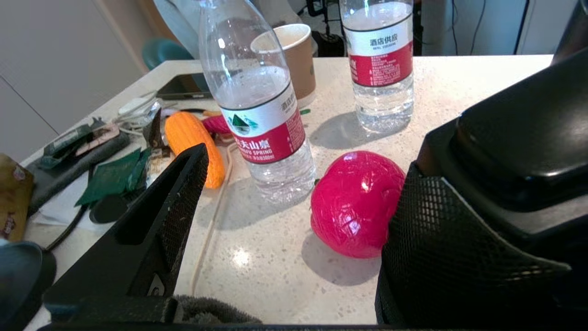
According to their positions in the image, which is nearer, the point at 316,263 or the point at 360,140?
the point at 316,263

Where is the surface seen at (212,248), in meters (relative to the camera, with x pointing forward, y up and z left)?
(0.284, -0.074, 0.077)

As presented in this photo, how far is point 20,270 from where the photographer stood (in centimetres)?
30.6

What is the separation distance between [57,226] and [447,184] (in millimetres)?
446

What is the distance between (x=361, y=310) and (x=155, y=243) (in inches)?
6.97

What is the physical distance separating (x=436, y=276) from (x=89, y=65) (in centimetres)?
185.4

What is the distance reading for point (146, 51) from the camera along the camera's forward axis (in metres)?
0.903

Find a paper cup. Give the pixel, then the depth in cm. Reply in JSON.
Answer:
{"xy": [296, 54], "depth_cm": 37.0}

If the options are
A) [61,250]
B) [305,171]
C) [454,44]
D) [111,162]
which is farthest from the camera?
[454,44]

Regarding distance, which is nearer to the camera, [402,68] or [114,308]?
[114,308]

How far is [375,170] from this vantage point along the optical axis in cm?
21.2

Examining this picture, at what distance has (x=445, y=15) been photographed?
139.3 cm

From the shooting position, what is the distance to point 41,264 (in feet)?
1.001

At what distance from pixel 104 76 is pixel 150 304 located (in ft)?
6.088

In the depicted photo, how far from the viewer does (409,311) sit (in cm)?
8.2

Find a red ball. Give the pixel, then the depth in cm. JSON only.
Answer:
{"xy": [356, 202], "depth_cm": 20.2}

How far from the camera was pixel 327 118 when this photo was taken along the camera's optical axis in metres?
0.393

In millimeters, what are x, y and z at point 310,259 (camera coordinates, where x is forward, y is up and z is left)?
(252, -75, -14)

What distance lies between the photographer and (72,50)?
141.3 cm
